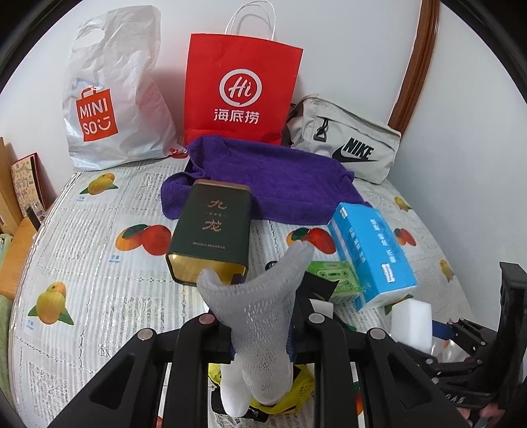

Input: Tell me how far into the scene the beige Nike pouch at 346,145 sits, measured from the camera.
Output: 44.6 cm.
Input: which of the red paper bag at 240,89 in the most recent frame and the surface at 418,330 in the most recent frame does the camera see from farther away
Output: The red paper bag at 240,89 in the most recent frame.
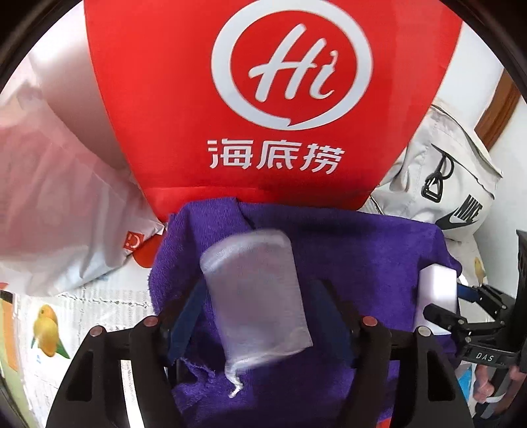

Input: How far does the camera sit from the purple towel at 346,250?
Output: 20.4 cm.
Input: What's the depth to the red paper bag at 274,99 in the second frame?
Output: 9.5 cm.
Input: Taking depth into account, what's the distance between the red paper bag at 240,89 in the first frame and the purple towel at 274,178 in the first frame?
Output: 20.2 cm.
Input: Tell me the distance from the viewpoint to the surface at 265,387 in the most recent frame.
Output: 13.1 cm.
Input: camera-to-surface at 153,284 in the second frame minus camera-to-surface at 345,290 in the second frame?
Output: -5.8 cm.
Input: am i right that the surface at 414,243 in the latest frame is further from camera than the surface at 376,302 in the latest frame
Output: Yes.
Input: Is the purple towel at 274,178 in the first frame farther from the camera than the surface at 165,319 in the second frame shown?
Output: Yes.
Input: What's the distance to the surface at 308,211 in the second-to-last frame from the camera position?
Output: 30.8 cm.
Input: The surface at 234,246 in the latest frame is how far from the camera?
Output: 17.0 cm.
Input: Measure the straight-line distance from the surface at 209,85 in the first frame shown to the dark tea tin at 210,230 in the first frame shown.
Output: 32.0 cm.
